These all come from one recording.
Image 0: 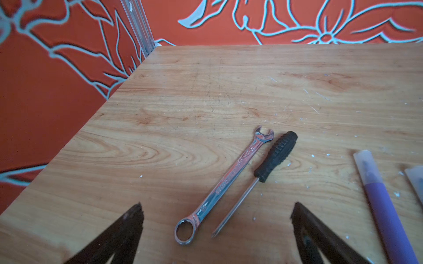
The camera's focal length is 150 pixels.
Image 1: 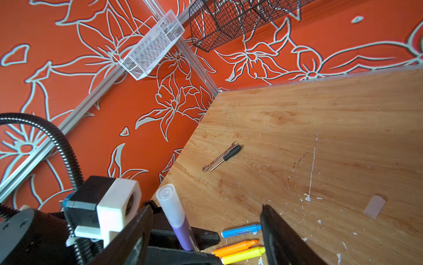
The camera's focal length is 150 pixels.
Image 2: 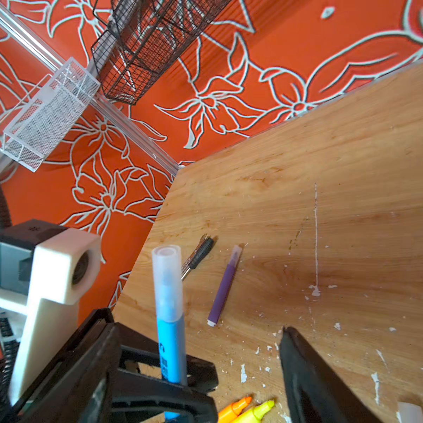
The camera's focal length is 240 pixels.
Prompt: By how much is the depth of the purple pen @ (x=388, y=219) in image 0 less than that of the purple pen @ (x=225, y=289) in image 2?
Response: 0.278 meters

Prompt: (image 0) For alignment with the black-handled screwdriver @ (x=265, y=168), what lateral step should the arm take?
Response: Right: 0.059 meters

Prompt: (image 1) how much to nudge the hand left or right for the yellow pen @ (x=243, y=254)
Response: Right: 0.086 meters

